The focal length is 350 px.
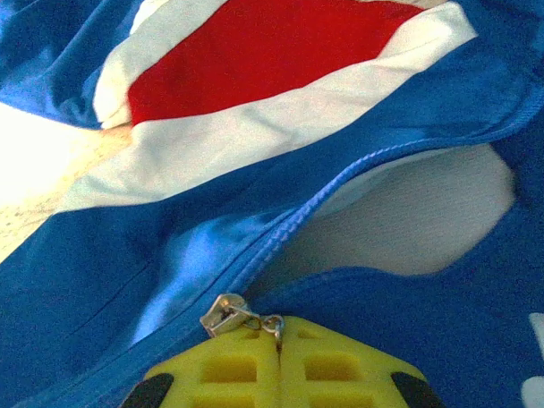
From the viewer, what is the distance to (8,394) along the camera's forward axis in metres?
0.174

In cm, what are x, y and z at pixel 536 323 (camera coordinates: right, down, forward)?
(11.8, 5.3, 15.3)

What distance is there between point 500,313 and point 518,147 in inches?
3.67

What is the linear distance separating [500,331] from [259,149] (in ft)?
0.490

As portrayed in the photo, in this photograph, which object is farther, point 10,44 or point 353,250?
point 10,44

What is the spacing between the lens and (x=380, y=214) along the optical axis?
193 mm

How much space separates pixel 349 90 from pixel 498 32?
90 millimetres

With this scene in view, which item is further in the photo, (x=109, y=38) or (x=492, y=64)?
(x=109, y=38)

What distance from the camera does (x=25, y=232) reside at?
0.238 m

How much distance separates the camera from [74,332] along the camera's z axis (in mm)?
186

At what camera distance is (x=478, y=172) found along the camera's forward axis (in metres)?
0.193

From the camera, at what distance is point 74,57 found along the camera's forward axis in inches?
10.62

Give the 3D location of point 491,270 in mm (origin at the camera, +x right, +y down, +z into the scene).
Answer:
(107, 32, 167)

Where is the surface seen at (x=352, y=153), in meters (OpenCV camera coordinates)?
(0.046, -0.029, 0.199)

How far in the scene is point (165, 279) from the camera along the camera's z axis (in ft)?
0.593

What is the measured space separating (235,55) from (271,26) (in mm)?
37

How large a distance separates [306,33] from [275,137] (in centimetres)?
8.7

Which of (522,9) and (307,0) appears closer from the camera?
(522,9)

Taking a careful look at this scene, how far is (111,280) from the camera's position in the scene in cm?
19.4

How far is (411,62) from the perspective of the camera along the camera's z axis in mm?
198

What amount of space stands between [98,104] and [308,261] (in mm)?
180
